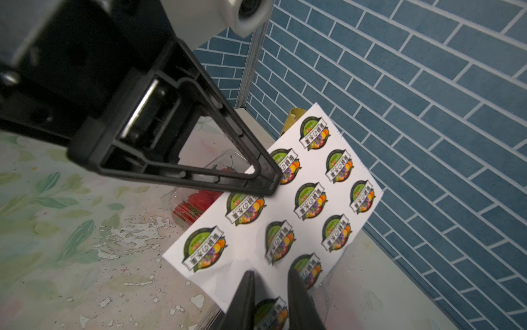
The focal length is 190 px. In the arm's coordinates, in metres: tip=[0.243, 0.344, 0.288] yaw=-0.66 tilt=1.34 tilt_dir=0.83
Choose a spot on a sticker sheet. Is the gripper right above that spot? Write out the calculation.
Sticker sheet: at (295, 229)
Where the gripper would land: (263, 281)
Offset right in the image ≈ 0.014 m
Offset up in the image ≈ 0.023 m
Image right, in the arm's axes = (cos(yaw), sin(yaw)) = (cos(-0.66), sin(-0.66)) = (0.790, -0.613)
Image up, in the arm's axes = (-sin(yaw), cos(yaw)) = (0.613, 0.790)
Move = offset right · image right + offset up · image up = 0.014 · (0.790, -0.613) + 0.023 · (0.613, 0.790) = (0.025, 0.010) m
Goal = tip + move = (0.243, 0.344) + (0.025, 0.010) = (0.268, 0.354) m
Distance to move = √(0.025² + 0.010²) = 0.027 m
Lined up (within 0.02 m)? 0.027 ≥ 0.02, so no
